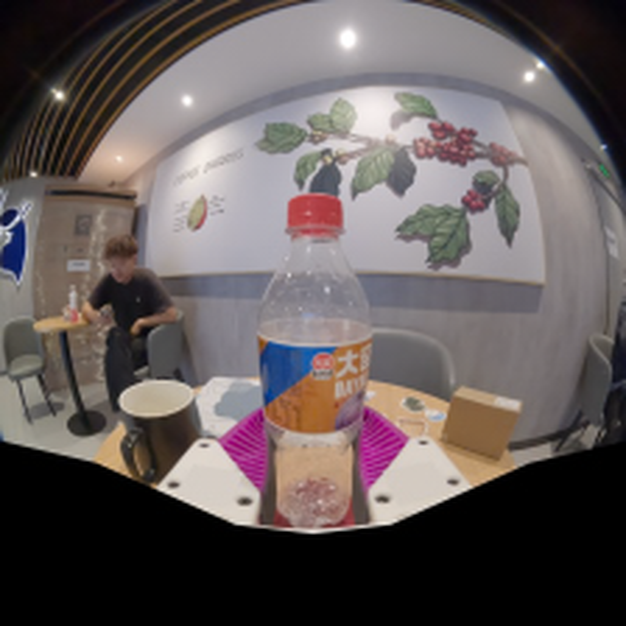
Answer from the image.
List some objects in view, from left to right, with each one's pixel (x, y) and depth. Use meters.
black mug: [160, 417]; 0.167 m
gray chair: [163, 345]; 1.416 m
coffee plant wall picture: [342, 157]; 1.110 m
round wooden table: [387, 401]; 0.404 m
gray chair: [412, 359]; 0.976 m
brown cardboard box: [482, 423]; 0.221 m

